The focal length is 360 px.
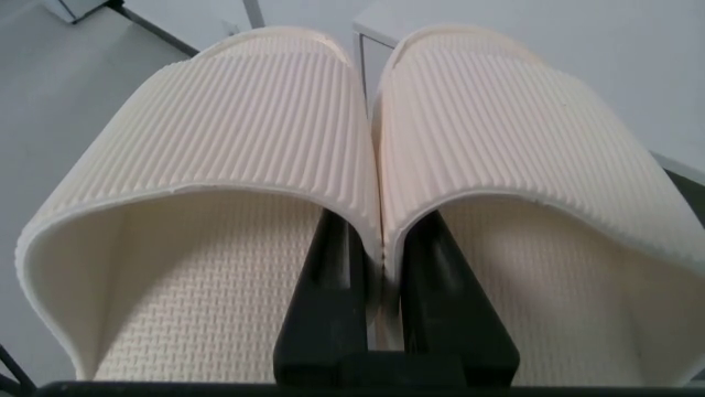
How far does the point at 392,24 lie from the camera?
409 mm

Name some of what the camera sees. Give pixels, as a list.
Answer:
- slippers (364, 189)
